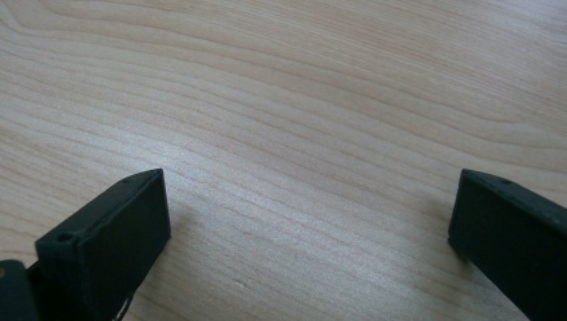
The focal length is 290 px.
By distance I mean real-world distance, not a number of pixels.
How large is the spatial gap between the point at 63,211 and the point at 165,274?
0.144 feet

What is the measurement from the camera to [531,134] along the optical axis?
113 mm

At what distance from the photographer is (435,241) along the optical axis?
95mm

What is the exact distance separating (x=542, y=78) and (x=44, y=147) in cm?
20.8

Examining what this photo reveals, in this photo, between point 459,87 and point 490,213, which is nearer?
point 490,213

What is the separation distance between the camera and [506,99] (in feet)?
0.396

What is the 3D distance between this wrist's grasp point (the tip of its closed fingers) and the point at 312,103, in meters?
0.031

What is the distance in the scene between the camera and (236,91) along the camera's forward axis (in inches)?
4.85

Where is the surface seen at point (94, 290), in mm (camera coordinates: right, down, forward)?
(-35, 24, 54)

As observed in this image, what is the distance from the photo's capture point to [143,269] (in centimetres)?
7.0

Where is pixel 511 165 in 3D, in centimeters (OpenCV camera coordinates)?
(8.5, 0.2, 10.7)

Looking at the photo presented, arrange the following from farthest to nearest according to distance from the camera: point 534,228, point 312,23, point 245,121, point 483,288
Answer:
point 312,23 > point 245,121 > point 483,288 > point 534,228

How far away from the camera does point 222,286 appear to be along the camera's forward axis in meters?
0.089

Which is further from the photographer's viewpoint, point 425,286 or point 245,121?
point 245,121

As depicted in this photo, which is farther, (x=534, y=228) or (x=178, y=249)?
(x=178, y=249)

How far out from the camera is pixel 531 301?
0.207ft

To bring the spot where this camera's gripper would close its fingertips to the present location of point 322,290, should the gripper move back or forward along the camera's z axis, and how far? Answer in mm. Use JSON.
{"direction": "back", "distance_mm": 24}

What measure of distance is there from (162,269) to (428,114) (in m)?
0.114

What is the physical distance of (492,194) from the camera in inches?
2.77

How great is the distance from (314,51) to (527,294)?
0.371 feet

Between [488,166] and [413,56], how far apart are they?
0.058 metres

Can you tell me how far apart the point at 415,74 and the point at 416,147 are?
0.123 feet

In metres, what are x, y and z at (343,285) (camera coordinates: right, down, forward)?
(0.019, 0.039, 0.089)

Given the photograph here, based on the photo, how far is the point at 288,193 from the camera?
4.05 inches

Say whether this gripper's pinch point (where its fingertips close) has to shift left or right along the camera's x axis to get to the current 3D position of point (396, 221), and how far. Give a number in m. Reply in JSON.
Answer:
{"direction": "right", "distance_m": 0.030}

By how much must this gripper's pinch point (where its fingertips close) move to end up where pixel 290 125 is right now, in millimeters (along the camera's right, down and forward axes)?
(-6, -20, 3)

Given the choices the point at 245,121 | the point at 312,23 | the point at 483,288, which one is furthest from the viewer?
the point at 312,23
